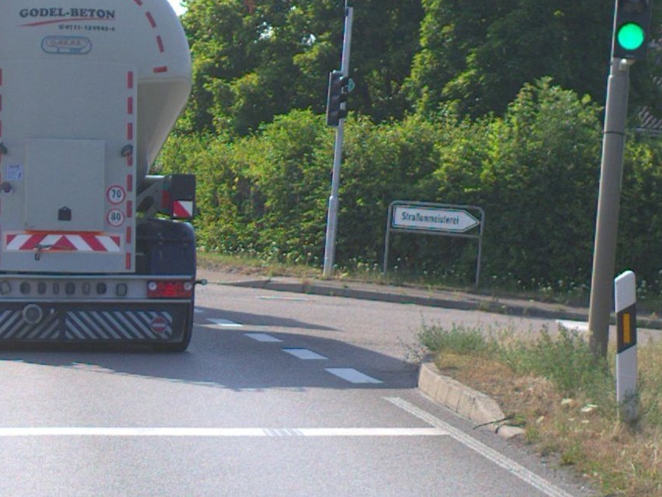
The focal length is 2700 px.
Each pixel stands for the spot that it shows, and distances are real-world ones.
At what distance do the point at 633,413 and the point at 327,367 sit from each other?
240 inches

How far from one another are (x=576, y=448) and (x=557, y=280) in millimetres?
27574

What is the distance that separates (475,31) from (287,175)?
435cm

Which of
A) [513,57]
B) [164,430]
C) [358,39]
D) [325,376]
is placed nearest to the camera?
[164,430]

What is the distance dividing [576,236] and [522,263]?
3.15 ft

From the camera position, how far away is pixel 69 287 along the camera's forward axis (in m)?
24.4

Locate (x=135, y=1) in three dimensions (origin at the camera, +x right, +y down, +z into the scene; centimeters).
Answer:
(-180, -227, 2485)

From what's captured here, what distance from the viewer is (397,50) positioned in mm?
51997

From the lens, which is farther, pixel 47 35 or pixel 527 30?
pixel 527 30

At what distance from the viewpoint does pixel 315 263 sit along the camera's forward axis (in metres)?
45.3

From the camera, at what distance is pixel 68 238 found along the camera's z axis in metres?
24.4

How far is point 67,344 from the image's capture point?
2537 centimetres

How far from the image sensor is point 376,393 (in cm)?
2042

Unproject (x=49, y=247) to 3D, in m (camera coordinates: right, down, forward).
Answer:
(-2.56, -0.01, 24.38)

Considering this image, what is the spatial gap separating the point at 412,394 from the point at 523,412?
2.85 m

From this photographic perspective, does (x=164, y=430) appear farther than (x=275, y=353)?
No

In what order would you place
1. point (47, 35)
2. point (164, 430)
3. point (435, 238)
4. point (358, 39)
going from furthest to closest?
point (358, 39)
point (435, 238)
point (47, 35)
point (164, 430)

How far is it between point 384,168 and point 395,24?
768 cm

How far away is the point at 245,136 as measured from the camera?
51576mm

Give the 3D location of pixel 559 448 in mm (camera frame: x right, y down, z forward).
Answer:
(1341, 1168, 15963)

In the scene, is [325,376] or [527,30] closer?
[325,376]

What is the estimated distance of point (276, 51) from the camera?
5553 cm

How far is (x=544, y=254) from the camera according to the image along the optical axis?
142 ft
